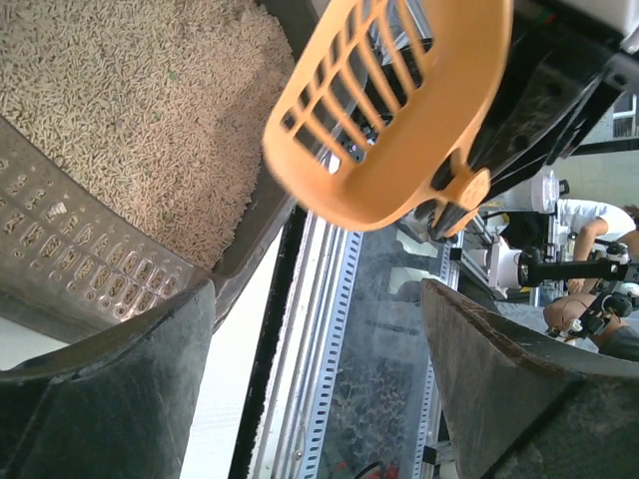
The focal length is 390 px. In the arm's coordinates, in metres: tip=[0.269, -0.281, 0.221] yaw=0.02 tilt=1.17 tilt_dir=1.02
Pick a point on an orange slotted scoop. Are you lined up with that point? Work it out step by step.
Orange slotted scoop: pixel (362, 197)
Where the gripper would land if lowered vertically: (139, 272)
Offset right in the image ≈ 0.040 m
Offset up in the image ≈ 0.039 m
Image right, in the arm's axes = (cos(yaw), sin(yaw)) = (cos(0.02), sin(0.02)) = (1.000, 0.020)
Image up, in the arm's axes = (-sin(yaw), cos(yaw)) = (-0.020, 1.000)
Move = offset right * image right + offset up * image up = 0.040 * (1.000, 0.020) + 0.039 * (-0.020, 1.000) = (0.039, 0.040) m
Goal = tip + move = (0.269, -0.281) + (0.039, 0.040) = (0.308, -0.241) m
Distance to move = sqrt(0.039^2 + 0.040^2) = 0.056 m
Lined up (within 0.02 m)? 0.056 >= 0.02, so no
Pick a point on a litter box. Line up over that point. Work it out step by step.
Litter box: pixel (81, 271)
Where the gripper would land if lowered vertically: (139, 272)
Offset right in the image ≈ -0.034 m
Offset up in the image ≈ 0.003 m
Image right, in the arm's axes = (cos(yaw), sin(yaw)) = (cos(0.02), sin(0.02)) = (1.000, 0.020)
Image up, in the arm's axes = (-sin(yaw), cos(yaw)) = (-0.020, 1.000)
Move = offset right * image right + offset up * image up = -0.034 * (1.000, 0.020) + 0.003 * (-0.020, 1.000) = (-0.034, 0.002) m
Goal = tip + move = (0.269, -0.281) + (-0.034, 0.002) = (0.235, -0.279) m
Distance to move = sqrt((-0.034)^2 + 0.002^2) = 0.034 m
Already lined up (within 0.02 m)? 0.034 >= 0.02, so no
